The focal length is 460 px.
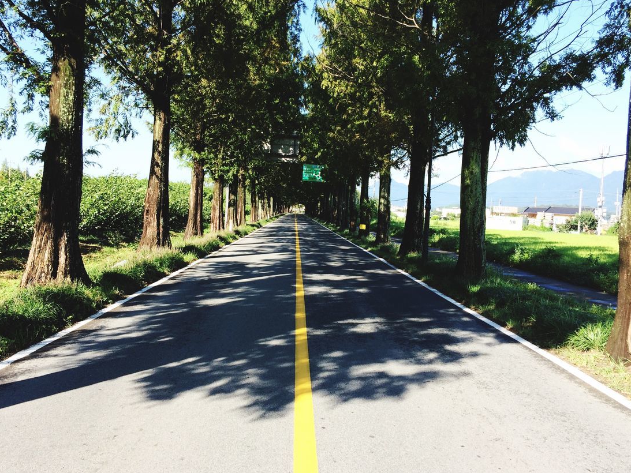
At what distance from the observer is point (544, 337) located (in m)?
6.39

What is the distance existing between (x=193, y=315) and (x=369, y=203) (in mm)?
19686

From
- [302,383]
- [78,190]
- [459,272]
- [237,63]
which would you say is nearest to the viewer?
[302,383]

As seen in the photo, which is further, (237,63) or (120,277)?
(237,63)

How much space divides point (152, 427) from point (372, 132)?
15.5 m

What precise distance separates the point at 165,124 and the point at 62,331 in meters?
9.77

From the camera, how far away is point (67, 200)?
321 inches

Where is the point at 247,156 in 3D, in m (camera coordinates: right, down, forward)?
(-3.41, -4.02, 22.64)

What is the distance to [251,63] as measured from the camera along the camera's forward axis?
1779cm

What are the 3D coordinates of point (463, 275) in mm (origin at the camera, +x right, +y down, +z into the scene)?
(3499, 920, 10976)

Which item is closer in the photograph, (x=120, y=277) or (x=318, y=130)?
(x=120, y=277)

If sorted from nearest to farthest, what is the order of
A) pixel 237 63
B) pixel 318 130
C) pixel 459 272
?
pixel 459 272
pixel 237 63
pixel 318 130

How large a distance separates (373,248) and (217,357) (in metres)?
16.8

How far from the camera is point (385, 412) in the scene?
3.76m

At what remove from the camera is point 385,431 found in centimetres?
342

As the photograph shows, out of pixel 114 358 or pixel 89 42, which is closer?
pixel 114 358

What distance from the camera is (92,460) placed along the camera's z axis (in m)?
2.92

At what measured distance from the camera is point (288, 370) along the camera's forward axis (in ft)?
15.2

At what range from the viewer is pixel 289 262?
14802 mm

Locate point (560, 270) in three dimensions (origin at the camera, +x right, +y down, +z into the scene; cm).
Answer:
(805, 112, 1533)

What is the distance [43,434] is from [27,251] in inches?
517

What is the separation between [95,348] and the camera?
5315 millimetres

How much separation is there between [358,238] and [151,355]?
23.4m
